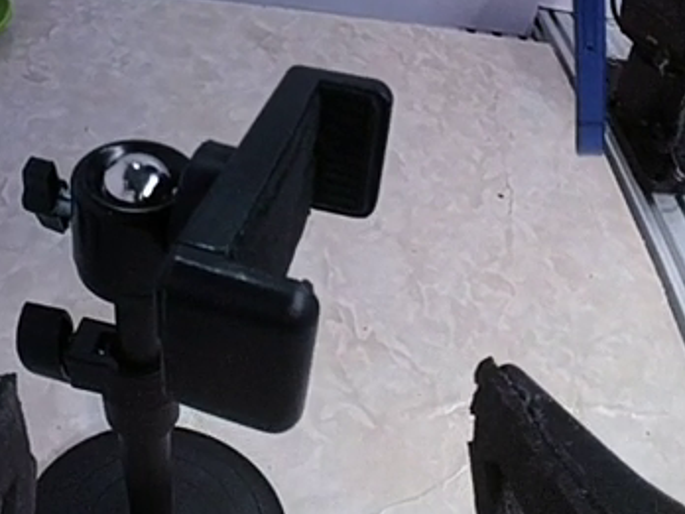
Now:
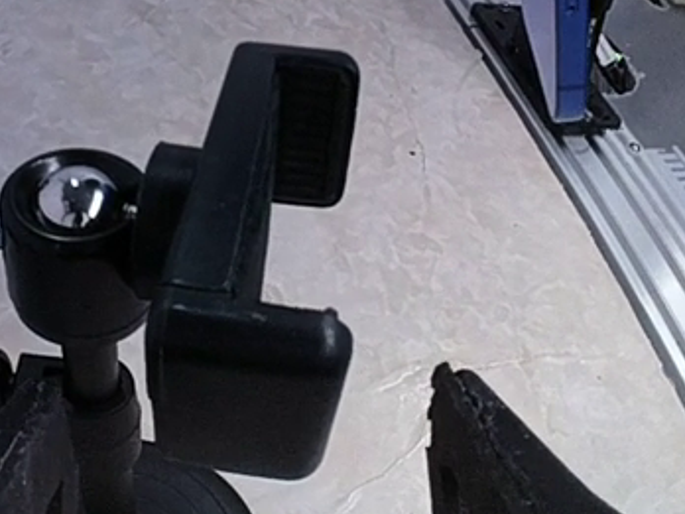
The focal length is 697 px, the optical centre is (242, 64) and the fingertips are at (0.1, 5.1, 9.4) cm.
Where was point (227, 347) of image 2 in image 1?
[215, 297]
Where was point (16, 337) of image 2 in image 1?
[84, 306]
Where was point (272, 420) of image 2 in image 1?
[252, 368]
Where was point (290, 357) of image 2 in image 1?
[265, 312]
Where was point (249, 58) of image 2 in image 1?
[295, 79]
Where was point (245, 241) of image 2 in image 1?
[251, 220]
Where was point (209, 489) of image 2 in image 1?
[251, 486]
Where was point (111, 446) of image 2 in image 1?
[150, 409]
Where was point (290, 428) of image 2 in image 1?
[268, 378]
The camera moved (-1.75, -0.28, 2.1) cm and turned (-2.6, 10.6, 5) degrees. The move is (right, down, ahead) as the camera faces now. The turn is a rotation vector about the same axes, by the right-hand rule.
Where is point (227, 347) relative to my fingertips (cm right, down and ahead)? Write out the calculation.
Same point in image 1: (215, 297)
Lens distortion: significant, but it mostly cancels in the depth
Without the rotation = (215, 297) rotated by (2.6, -10.6, -5) degrees = (104, 274)
Disparity in x = 104 − 227 = -123 px
Pixels from centre = 104 − 242 = -138 px
Depth = (focal length × move right − pixels from centre × move ahead) / disparity = (697 × (-1.75) − (-138) × 2.1) / (-123) = (-1219.75 − (-289.8)) / (-123) = -929.95 / (-123) = 7.6 cm
Right of the camera ≈ -0.2 cm
Down from the camera ≈ 3.3 cm
From the fingertips = (right, down, depth) − fingertips = (-0.2, 3.3, 7.6) − (0.1, 5.1, 9.4) = (-0.3, -1.8, -1.8) cm
Between the fingers? no
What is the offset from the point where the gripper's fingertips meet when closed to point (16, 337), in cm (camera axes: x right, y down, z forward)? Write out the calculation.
Same point in image 1: (84, 306)
Lens distortion: too large to triangulate
Estimated depth ≈ 31.2 cm
Right of the camera ≈ -11.1 cm
Down from the camera ≈ 13.4 cm
From the fingertips = (right, down, depth) − fingertips = (-11.1, 13.4, 31.2) − (0.1, 5.1, 9.4) = (-11.2, 8.3, 21.8) cm
Between the fingers? no
